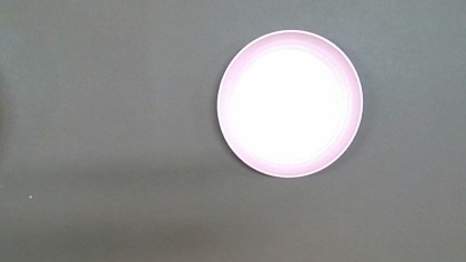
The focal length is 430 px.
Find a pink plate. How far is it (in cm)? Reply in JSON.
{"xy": [291, 99], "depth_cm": 58.9}
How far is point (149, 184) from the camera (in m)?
0.628
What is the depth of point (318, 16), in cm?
57.6
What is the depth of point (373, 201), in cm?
62.3
